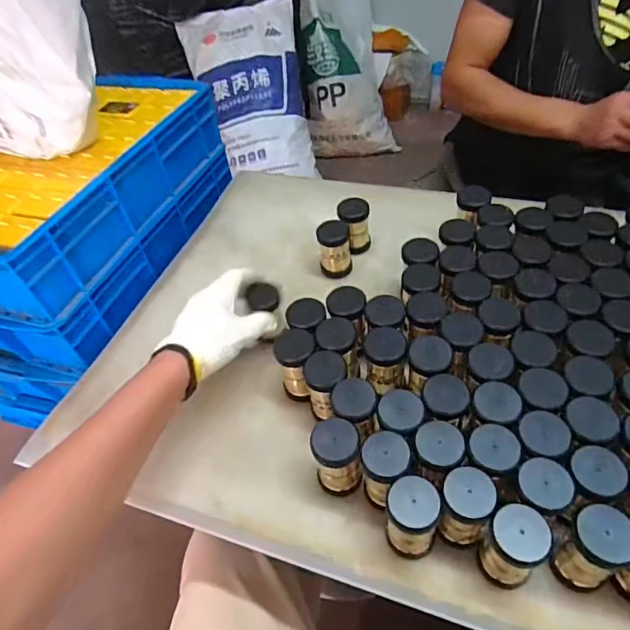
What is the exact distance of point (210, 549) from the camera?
0.599 metres

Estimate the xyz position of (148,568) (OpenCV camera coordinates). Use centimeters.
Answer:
(-42.9, 65.2, 124.4)

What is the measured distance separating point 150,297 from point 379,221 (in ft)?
1.206

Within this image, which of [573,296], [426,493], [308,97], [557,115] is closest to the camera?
[426,493]

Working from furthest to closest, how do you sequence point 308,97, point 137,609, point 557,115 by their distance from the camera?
point 308,97 > point 137,609 > point 557,115

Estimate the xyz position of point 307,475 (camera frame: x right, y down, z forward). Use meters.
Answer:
(-0.008, 0.170, 0.509)

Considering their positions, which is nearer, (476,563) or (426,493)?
(426,493)

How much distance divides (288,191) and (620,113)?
528 mm

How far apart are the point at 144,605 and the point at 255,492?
0.970m

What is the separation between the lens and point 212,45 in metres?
1.886

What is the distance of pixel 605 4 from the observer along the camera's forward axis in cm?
71.5

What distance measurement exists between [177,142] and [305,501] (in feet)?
1.887

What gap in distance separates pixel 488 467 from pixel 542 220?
35.0 centimetres

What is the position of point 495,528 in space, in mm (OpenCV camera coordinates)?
(140, 166, 368)

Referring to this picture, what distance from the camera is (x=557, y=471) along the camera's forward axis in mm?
389

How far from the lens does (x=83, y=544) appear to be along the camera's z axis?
356mm

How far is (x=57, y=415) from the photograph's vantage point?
590 mm

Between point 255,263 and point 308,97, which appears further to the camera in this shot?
point 308,97

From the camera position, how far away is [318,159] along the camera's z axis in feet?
6.978

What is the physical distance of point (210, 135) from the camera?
0.839 meters

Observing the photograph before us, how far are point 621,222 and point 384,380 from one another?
1.193ft

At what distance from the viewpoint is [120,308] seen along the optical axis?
0.721m

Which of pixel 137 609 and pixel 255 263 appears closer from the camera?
pixel 255 263
